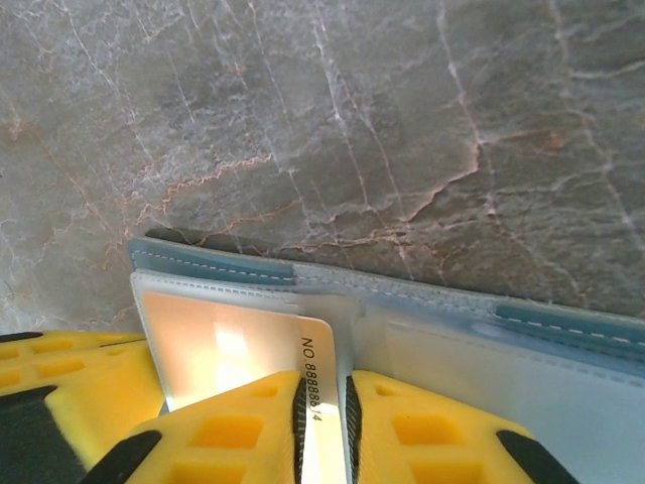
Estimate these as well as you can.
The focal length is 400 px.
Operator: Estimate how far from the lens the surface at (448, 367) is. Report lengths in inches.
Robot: 3.0 in from the camera.
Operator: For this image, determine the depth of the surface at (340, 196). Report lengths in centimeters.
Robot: Depth: 8.0 cm.
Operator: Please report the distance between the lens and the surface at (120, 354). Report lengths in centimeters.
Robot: It's about 11.0 cm away.
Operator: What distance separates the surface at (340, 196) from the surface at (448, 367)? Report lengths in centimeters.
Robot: About 4.0 cm apart.
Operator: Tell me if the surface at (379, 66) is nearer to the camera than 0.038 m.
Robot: no
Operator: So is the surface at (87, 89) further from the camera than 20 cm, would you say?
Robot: no
